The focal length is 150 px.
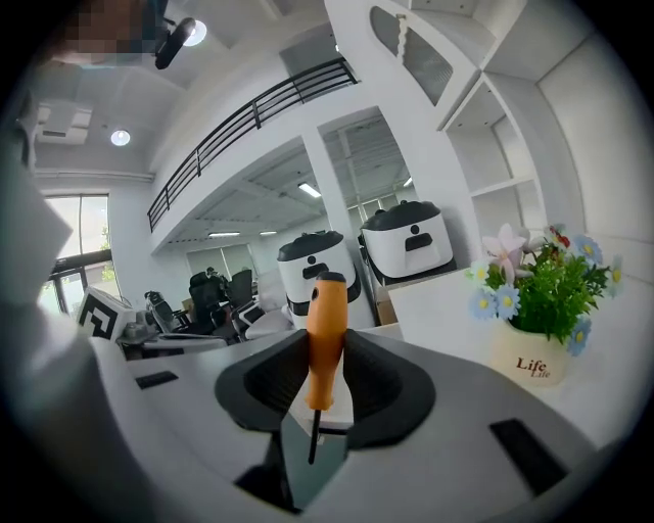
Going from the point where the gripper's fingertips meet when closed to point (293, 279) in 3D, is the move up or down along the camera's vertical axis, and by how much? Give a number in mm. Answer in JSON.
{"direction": "down", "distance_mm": 88}

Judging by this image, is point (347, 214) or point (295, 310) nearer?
point (295, 310)

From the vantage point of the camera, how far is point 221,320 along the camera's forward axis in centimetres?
166.9

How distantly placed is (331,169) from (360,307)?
1464 millimetres

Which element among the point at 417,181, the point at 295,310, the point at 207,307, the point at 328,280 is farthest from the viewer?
the point at 207,307

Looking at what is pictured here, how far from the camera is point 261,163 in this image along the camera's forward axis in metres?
1.902

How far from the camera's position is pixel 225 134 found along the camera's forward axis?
6.573 feet

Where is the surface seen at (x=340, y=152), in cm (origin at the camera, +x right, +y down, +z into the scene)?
(25.5, -194.7, 253.0)

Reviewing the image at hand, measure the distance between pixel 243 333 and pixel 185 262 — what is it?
4.794 meters

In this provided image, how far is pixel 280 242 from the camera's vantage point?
19.183 feet

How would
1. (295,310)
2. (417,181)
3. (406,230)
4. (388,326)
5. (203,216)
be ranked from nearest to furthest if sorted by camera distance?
(388,326), (406,230), (295,310), (417,181), (203,216)

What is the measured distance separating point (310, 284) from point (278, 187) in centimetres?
315.3

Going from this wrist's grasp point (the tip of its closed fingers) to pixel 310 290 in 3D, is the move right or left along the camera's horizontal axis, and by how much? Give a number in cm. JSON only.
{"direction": "left", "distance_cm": 10.3}

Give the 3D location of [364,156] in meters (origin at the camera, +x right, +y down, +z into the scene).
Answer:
(0.817, -2.220, 2.988)

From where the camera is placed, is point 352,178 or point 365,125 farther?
point 352,178

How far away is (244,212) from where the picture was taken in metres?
3.979

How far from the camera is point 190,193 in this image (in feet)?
7.148

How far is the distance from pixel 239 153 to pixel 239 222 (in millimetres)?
3251

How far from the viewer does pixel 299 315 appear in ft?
3.300

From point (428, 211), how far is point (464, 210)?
0.233 meters

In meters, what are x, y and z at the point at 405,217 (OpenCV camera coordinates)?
(0.448, -0.235, 0.817)

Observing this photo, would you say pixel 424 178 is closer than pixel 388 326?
No

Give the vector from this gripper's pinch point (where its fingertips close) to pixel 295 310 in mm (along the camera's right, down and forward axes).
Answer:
(-207, 305, 912)

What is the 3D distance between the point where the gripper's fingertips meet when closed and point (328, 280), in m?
0.039

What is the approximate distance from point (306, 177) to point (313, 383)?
3.649 metres

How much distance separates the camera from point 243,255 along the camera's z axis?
566.3 cm

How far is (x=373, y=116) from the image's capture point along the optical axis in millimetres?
1520
